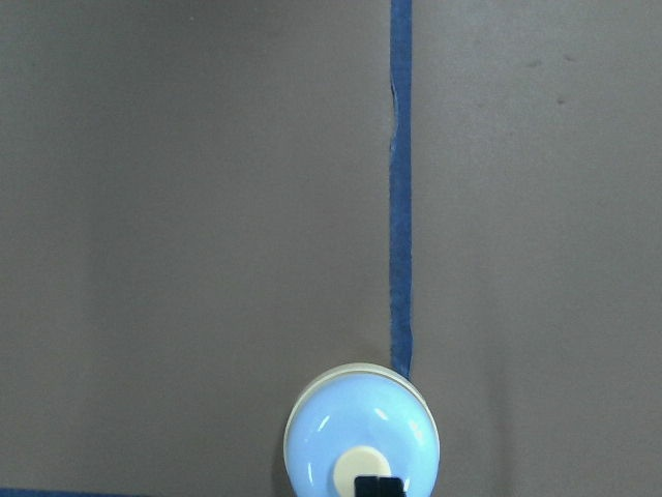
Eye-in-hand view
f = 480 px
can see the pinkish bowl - No
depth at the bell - 17.3 cm
